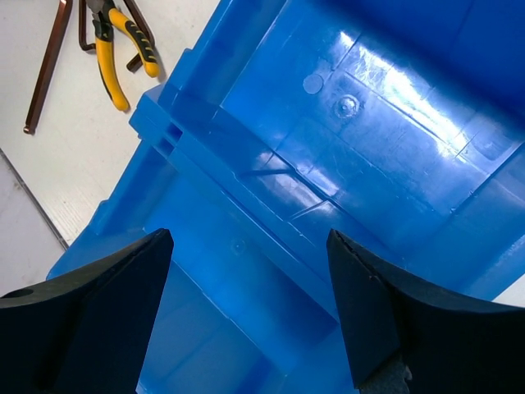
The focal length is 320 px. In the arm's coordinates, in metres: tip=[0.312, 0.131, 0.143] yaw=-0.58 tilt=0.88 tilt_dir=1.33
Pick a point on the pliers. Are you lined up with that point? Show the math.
Pliers: at (108, 16)
Going straight down, the gripper lands at: (266, 230)
Gap right in the picture ≈ -0.205 m
Gap up in the picture ≈ 0.186 m
Picture right, in the arm's axes = (cos(yaw), sin(yaw)) = (cos(-0.58), sin(-0.58)) = (0.836, -0.548)
Picture up, in the arm's axes = (-sin(yaw), cos(yaw)) = (0.548, 0.836)
Move = gap right × picture right + gap up × picture up = -0.205 × (0.836, -0.548) + 0.186 × (0.548, 0.836) = (-0.069, 0.268) m
Goal = tip + move = (0.312, 0.131) + (-0.069, 0.268) = (0.243, 0.399) m
Distance to move = √((-0.069)² + 0.268²) = 0.277 m
Lined up (within 0.02 m)? 0.277 ≥ 0.02, so no
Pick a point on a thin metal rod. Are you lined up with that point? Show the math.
Thin metal rod: at (59, 30)
Going straight down, the gripper lands at: (266, 230)
Gap right in the picture ≈ -0.288 m
Gap up in the picture ≈ 0.189 m
Picture right, in the arm's axes = (cos(yaw), sin(yaw)) = (cos(-0.58), sin(-0.58)) = (0.836, -0.548)
Picture up, in the arm's axes = (-sin(yaw), cos(yaw)) = (0.548, 0.836)
Move = gap right × picture right + gap up × picture up = -0.288 × (0.836, -0.548) + 0.189 × (0.548, 0.836) = (-0.137, 0.316) m
Goal = tip + move = (0.312, 0.131) + (-0.137, 0.316) = (0.175, 0.447) m
Distance to move = √((-0.137)² + 0.316²) = 0.344 m
Lined up (within 0.02 m)? 0.344 ≥ 0.02, so no
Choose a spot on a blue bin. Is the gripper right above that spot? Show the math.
Blue bin: at (363, 118)
Going straight down, the gripper lands at: (266, 230)
Gap right in the picture ≈ 0.039 m
Gap up in the picture ≈ 0.074 m
Picture right, in the arm's axes = (cos(yaw), sin(yaw)) = (cos(-0.58), sin(-0.58)) = (0.836, -0.548)
Picture up, in the arm's axes = (-sin(yaw), cos(yaw)) = (0.548, 0.836)
Move = gap right × picture right + gap up × picture up = 0.039 × (0.836, -0.548) + 0.074 × (0.548, 0.836) = (0.073, 0.040) m
Goal = tip + move = (0.312, 0.131) + (0.073, 0.040) = (0.385, 0.171) m
Distance to move = √(0.073² + 0.040²) = 0.083 m
Lined up (within 0.02 m)? 0.083 ≥ 0.02, so no
